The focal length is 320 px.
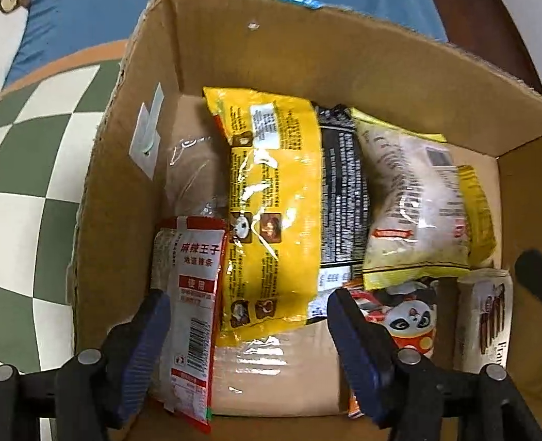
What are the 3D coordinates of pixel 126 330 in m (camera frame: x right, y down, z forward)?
(-0.042, 0.033, 0.082)

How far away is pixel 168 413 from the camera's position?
179mm

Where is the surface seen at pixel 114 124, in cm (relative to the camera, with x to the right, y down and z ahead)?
(-6.6, -4.1, 11.8)

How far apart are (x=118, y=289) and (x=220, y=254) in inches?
2.37

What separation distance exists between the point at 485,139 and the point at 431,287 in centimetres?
15.0

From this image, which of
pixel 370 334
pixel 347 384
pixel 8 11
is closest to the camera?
pixel 370 334

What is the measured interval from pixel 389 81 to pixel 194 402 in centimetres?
23.7

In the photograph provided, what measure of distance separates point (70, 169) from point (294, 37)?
0.584 ft

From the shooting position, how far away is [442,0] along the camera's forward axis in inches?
49.10

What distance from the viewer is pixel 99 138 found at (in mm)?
109

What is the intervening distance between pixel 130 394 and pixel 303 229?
137 millimetres

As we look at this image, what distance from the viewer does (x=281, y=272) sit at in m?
0.182

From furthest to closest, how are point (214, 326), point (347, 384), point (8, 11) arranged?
1. point (8, 11)
2. point (347, 384)
3. point (214, 326)

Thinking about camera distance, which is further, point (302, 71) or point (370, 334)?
point (302, 71)

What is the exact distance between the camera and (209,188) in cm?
21.4

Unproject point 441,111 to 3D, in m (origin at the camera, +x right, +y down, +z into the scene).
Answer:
(0.132, -0.081, 0.207)

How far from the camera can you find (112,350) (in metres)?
0.073

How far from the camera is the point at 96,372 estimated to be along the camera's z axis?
0.063m

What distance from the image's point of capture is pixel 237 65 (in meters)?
0.182

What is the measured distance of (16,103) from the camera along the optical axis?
0.231m

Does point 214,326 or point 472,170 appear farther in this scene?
point 472,170

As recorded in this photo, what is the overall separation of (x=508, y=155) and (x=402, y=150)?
0.538ft

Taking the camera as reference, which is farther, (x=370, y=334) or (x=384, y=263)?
(x=384, y=263)
